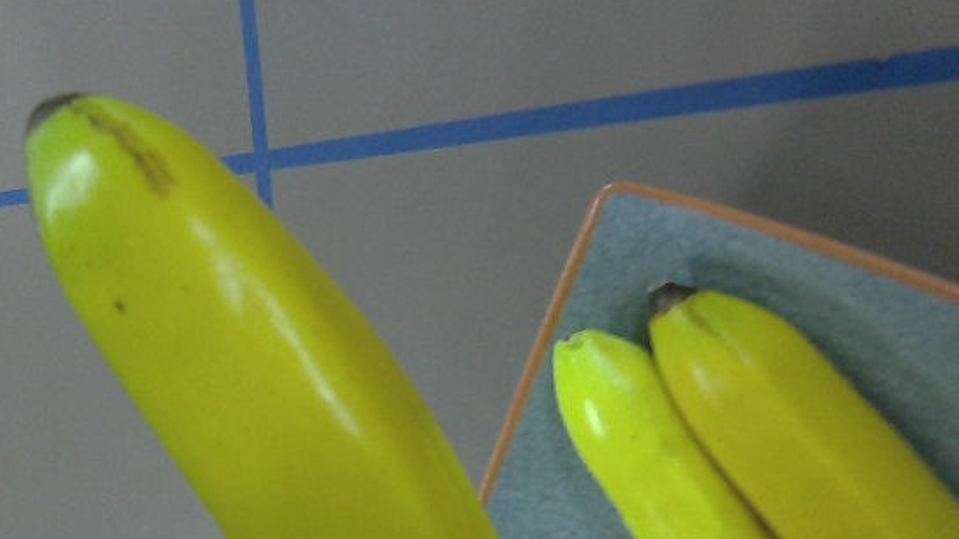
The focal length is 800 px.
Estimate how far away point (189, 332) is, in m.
0.119
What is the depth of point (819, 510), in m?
0.203
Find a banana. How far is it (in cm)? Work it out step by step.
Pixel: (273, 394)
Edge pixels: (200, 497), (405, 379)
Apparent size = sqrt((405 - 200)^2 + (497 - 379)^2) = 237 px
Physical size ≈ 3.7 cm
Distance = focal length * physical size / apparent size = 800 * 3.7 / 237 = 12.5 cm
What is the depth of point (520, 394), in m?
0.266
